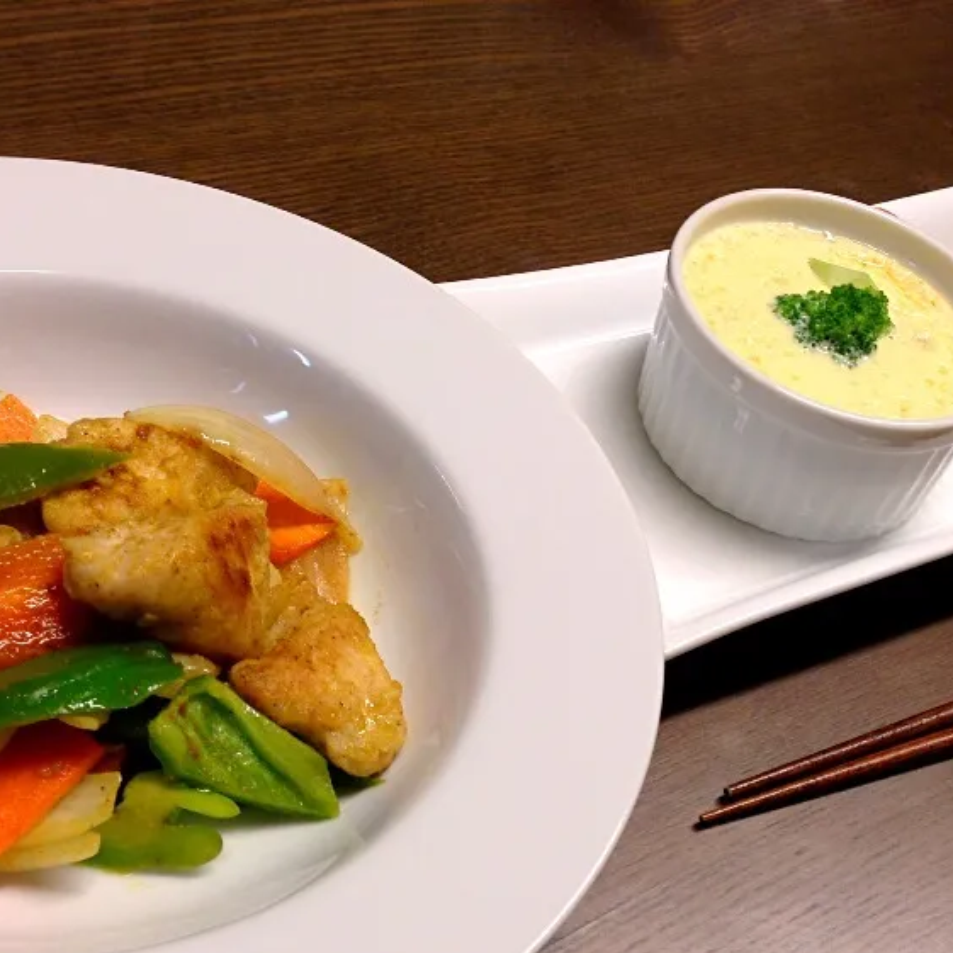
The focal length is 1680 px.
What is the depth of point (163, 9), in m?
0.528
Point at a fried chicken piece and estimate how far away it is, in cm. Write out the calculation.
Position in the image: (184, 578)
Opposite edges: (67, 561), (277, 593)
Apparent span = √((277 − 67)² + (593 − 561)²) = 212 px
True span ≈ 4.0 cm
Distance = focal length × true span / apparent span = 1680 × 4.0 / 212 = 31.7 cm
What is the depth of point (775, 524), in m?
0.396
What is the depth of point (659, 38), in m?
0.592
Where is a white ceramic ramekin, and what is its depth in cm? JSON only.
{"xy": [792, 428], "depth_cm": 38.0}
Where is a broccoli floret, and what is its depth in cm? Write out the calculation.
Position in the image: (838, 320)
Opposite edges: (775, 311), (892, 327)
Apparent span = √((892 − 775)² + (327 − 311)²) = 118 px
True span ≈ 2.8 cm
Distance = focal length × true span / apparent span = 1680 × 2.8 / 118 = 39.9 cm
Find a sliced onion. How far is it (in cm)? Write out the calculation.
Position in the image: (255, 457)
Opposite edges: (140, 408), (359, 535)
Apparent span = √((359 − 140)² + (535 − 408)²) = 253 px
True span ≈ 5.4 cm
Distance = focal length × true span / apparent span = 1680 × 5.4 / 253 = 35.9 cm
